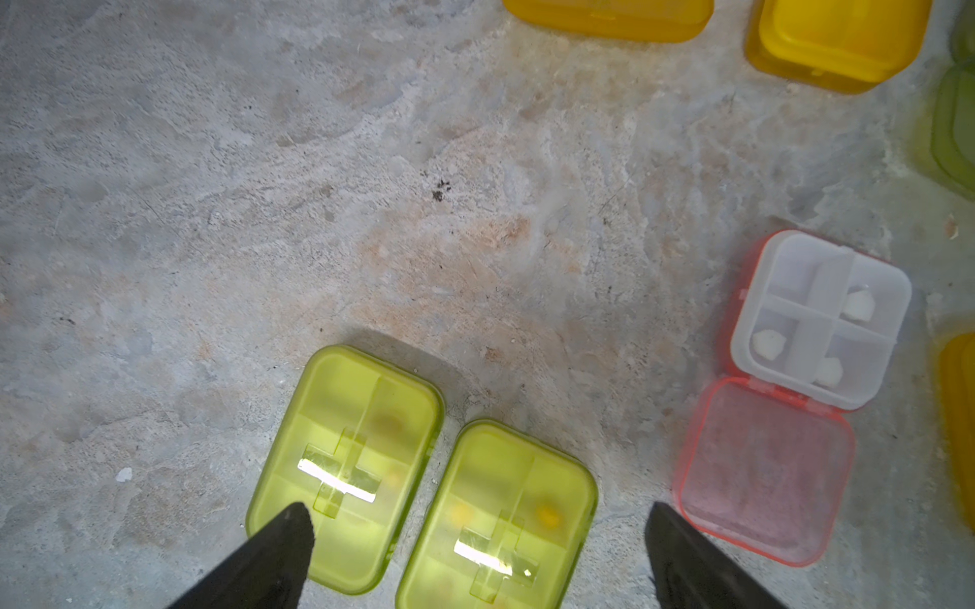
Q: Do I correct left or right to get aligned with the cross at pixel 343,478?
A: left
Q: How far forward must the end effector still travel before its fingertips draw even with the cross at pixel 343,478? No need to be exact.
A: 5 cm
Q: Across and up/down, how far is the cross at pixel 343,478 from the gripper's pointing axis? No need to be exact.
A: 6 cm to the left, then 4 cm down
